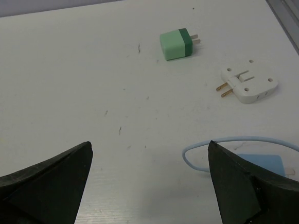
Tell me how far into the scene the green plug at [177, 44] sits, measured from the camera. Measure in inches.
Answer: Depth: 12.0 in.
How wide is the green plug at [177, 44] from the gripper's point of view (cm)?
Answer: It's about 4.8 cm across.
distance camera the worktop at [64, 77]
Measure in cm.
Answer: About 33.2 cm from the camera.
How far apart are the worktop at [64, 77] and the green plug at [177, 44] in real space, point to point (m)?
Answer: Roughly 0.190 m.
